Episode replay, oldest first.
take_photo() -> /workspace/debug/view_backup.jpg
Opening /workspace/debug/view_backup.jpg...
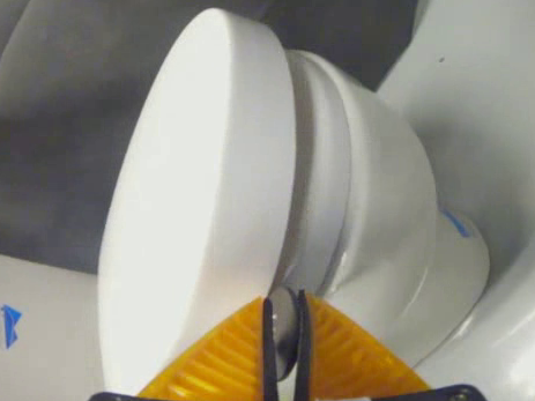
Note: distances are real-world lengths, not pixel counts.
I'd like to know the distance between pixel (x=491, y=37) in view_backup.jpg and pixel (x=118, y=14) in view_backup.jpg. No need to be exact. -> 636 mm
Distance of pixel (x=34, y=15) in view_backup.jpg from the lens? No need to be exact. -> 488 mm
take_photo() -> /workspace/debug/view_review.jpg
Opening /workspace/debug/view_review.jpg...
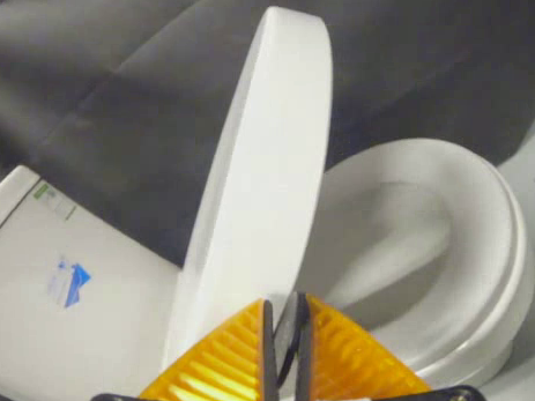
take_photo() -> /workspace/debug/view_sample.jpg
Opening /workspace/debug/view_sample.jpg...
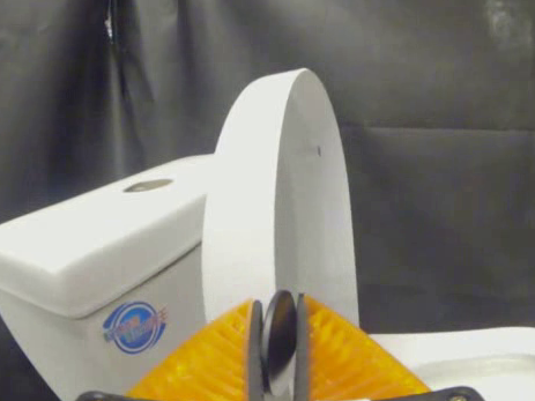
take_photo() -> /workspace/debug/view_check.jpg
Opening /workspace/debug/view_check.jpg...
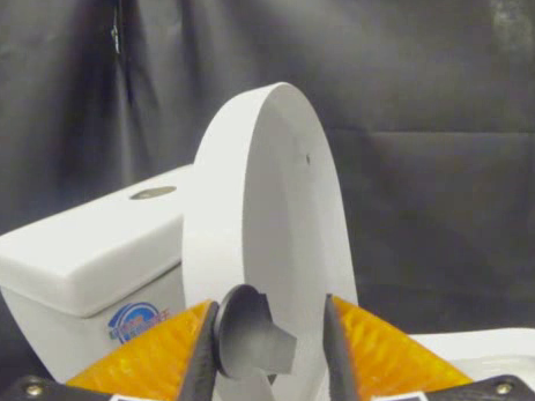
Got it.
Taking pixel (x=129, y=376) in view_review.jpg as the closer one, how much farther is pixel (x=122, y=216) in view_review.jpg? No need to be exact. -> 524 mm
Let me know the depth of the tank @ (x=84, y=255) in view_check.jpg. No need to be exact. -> 198 mm
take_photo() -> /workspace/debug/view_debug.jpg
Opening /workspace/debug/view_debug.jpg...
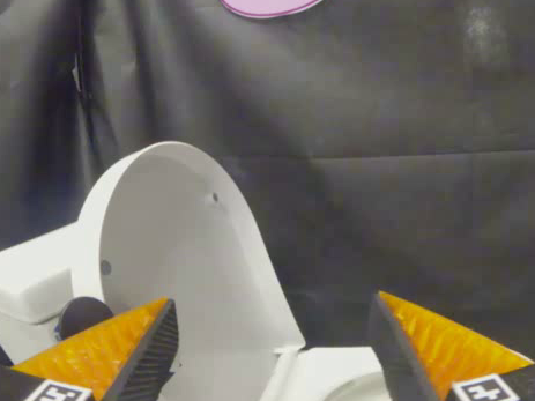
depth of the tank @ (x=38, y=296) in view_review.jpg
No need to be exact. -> 386 mm
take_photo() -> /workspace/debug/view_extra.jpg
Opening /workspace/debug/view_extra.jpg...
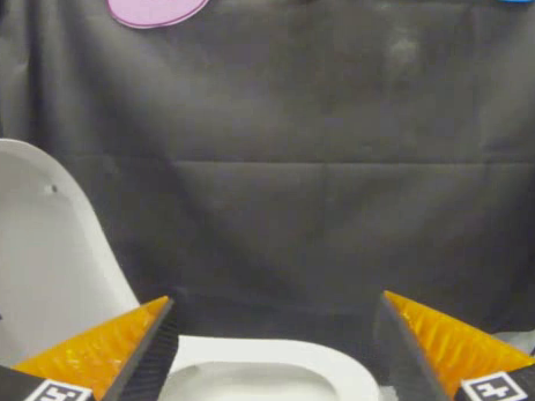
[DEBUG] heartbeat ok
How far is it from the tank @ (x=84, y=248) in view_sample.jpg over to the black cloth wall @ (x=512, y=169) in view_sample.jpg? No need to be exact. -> 724 mm
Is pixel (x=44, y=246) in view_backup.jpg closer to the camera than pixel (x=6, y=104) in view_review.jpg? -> no
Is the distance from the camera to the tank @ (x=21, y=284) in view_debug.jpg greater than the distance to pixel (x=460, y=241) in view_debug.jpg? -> no
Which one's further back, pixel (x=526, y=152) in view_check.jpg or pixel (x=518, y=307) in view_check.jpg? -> pixel (x=518, y=307) in view_check.jpg
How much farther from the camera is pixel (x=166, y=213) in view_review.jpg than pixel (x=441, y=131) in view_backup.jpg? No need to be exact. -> 378 mm
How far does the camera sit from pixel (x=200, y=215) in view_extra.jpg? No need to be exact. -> 855 mm
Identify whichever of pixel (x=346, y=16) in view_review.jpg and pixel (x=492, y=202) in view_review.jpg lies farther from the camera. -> pixel (x=346, y=16) in view_review.jpg
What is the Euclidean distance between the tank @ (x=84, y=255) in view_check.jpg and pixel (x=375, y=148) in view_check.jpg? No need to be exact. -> 626 mm
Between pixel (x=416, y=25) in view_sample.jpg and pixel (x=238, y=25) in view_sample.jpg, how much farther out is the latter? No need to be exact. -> 115 mm
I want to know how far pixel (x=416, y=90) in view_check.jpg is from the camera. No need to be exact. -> 648 mm
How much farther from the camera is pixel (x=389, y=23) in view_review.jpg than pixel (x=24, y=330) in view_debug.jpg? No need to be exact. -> 343 mm
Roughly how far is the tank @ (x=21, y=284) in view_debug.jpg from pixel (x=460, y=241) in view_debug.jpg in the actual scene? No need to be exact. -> 767 mm
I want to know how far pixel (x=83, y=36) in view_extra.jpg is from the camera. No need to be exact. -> 768 mm
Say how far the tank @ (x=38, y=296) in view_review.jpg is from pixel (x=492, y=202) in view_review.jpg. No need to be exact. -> 504 mm
